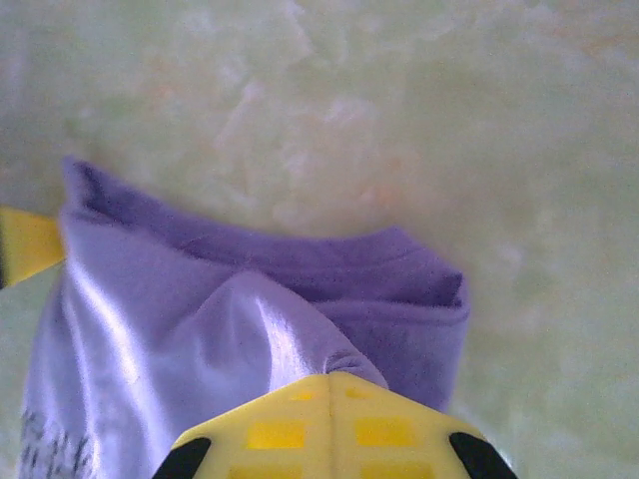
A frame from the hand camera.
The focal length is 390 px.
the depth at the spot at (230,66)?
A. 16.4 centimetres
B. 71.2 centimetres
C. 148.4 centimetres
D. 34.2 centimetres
A
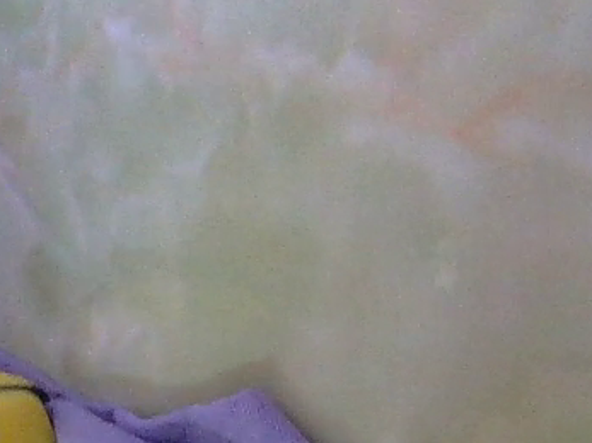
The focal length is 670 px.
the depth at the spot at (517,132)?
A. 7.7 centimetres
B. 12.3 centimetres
A
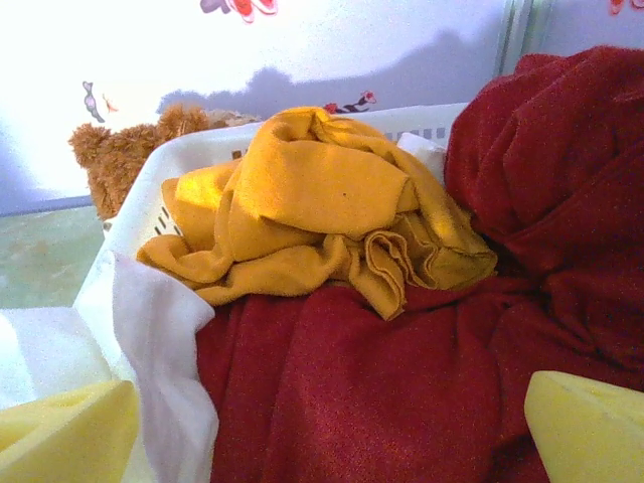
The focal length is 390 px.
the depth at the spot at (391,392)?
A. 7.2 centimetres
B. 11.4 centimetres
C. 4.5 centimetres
B
